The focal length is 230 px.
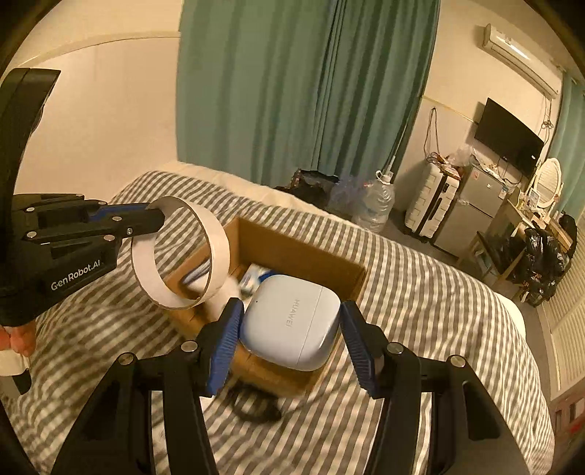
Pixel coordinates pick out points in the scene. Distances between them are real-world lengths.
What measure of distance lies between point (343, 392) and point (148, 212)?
1.019ft

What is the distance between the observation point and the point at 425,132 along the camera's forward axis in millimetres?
1574

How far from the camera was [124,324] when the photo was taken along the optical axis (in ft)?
0.84

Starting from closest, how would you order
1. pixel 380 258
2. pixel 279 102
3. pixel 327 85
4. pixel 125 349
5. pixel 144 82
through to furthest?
pixel 125 349
pixel 380 258
pixel 144 82
pixel 279 102
pixel 327 85

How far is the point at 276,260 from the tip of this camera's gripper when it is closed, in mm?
248

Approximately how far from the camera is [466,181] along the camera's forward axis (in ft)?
4.29

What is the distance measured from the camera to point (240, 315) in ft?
0.35

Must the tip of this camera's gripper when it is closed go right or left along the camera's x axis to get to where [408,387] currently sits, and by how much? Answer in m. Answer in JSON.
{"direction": "right", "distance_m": 0.034}

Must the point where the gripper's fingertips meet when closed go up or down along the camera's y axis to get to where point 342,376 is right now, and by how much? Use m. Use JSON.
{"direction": "down", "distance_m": 0.154}

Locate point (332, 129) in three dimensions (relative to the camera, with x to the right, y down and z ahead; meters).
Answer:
(0.404, -1.156, 2.013)

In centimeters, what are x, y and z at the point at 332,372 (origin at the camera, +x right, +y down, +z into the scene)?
(6.0, 18.7, 29.4)

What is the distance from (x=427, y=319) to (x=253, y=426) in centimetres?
31.3

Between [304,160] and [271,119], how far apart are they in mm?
825

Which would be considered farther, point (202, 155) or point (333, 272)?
point (202, 155)

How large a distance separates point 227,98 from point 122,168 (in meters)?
0.67

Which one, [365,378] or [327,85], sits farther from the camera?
[327,85]

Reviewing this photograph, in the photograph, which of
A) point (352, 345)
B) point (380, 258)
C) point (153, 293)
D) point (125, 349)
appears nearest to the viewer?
point (352, 345)

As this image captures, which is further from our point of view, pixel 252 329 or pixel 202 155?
pixel 202 155

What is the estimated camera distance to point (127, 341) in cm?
24.4

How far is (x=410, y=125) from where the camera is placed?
5.374 feet

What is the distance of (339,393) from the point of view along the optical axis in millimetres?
257

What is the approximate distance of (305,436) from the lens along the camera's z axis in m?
0.21

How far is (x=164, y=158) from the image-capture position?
0.75 m

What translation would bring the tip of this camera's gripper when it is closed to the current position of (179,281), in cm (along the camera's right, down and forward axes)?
(-15.2, 1.2, 14.5)

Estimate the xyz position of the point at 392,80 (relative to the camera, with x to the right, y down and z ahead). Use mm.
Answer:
(912, -1504, 1484)

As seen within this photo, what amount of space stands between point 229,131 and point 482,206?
74.96 inches

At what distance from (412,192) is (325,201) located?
2.953ft
